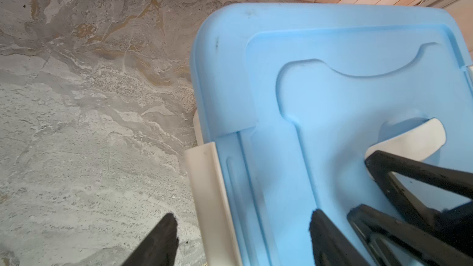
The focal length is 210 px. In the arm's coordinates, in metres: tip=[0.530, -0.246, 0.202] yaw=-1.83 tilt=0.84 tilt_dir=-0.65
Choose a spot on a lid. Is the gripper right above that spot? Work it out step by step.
Lid: pixel (315, 79)
Going straight down, the gripper lands at: (233, 220)
Gap right in the image ≈ 0.056 m
Gap up in the image ≈ 0.077 m
Image right, in the arm's axes = (cos(yaw), sin(yaw)) = (cos(-1.83), sin(-1.83)) = (-0.256, -0.967)
Image up, in the arm's axes = (-sin(yaw), cos(yaw)) = (0.967, -0.256)
Move = gap right * image right + gap up * image up = 0.056 * (-0.256, -0.967) + 0.077 * (0.967, -0.256) = (0.060, -0.074) m
New position = tip + move = (0.530, -0.246) + (0.060, -0.074) = (0.590, -0.320) m
Length of the move = sqrt(0.060^2 + (-0.074)^2) = 0.095 m
Lined up (within 0.02 m)? 0.095 >= 0.02, so no
